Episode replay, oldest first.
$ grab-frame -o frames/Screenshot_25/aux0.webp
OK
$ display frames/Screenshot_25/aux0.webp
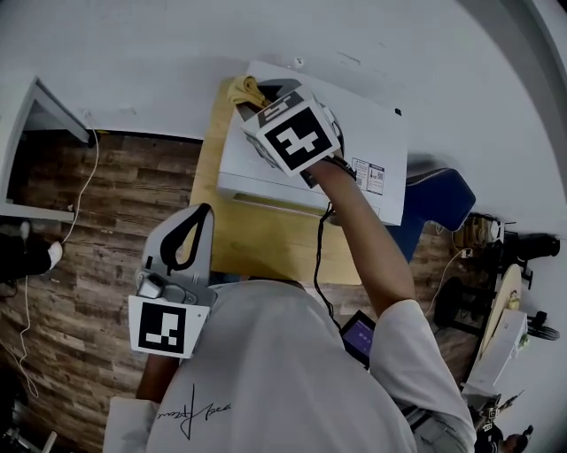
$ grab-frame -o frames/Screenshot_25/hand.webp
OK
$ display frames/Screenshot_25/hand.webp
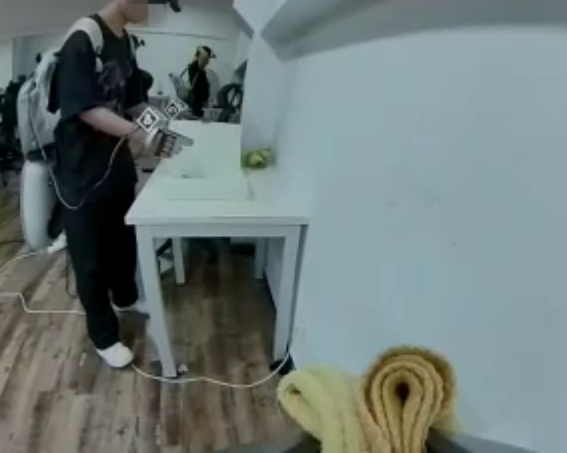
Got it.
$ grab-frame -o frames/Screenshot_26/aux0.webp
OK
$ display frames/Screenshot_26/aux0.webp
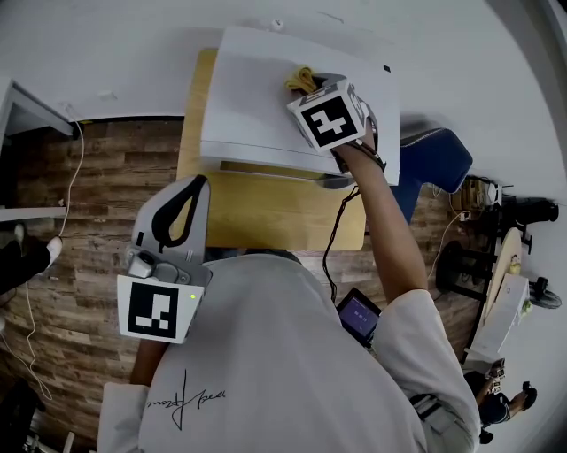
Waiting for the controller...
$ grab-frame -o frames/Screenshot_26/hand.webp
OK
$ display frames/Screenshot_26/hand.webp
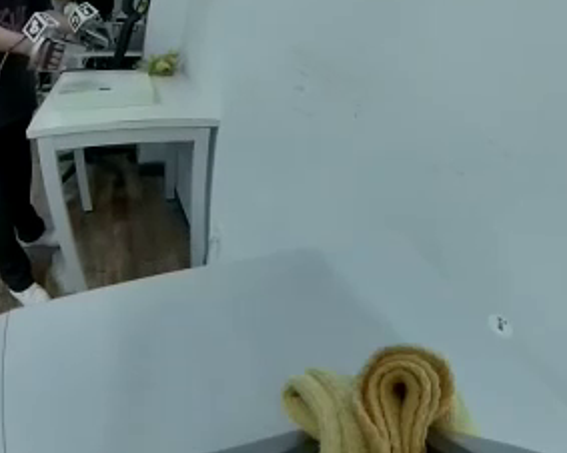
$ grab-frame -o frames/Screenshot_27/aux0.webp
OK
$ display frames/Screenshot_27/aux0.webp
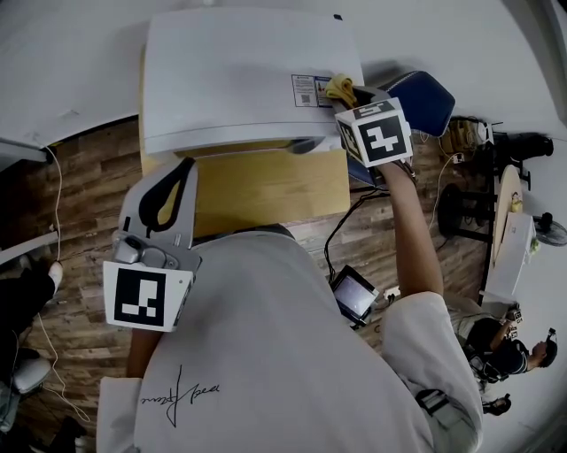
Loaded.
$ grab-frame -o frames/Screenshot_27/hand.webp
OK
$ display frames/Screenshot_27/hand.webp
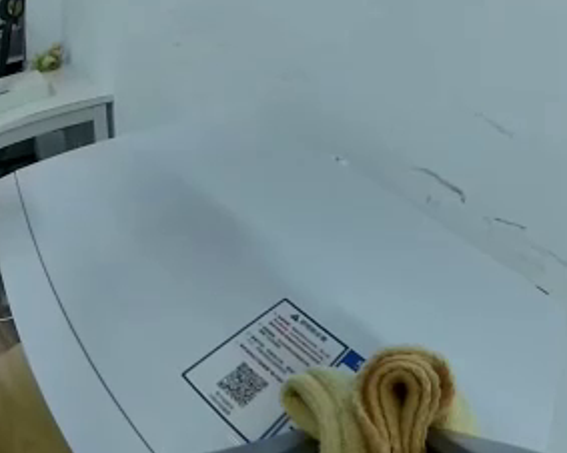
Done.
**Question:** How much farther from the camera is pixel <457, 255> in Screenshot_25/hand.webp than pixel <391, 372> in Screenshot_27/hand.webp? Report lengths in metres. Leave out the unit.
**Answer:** 0.311

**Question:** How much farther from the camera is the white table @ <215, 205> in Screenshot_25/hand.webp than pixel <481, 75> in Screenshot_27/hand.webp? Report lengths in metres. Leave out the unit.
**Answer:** 0.885

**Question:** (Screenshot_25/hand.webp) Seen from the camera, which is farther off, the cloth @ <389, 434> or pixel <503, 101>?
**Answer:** pixel <503, 101>

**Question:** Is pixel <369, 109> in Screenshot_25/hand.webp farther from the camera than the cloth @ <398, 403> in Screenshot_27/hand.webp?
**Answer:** Yes

